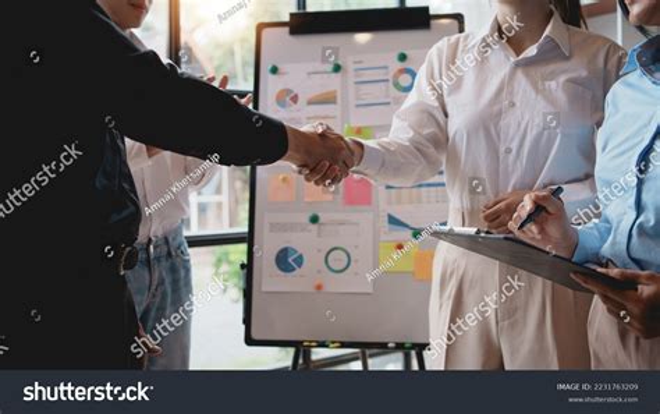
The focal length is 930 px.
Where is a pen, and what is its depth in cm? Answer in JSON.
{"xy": [539, 209], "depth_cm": 137.9}
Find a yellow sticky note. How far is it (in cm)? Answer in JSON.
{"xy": [397, 257], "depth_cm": 205.2}
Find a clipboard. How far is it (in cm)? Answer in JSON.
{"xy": [527, 257], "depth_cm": 123.9}
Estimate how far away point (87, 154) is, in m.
1.264
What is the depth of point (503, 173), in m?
1.540
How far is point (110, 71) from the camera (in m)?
1.250
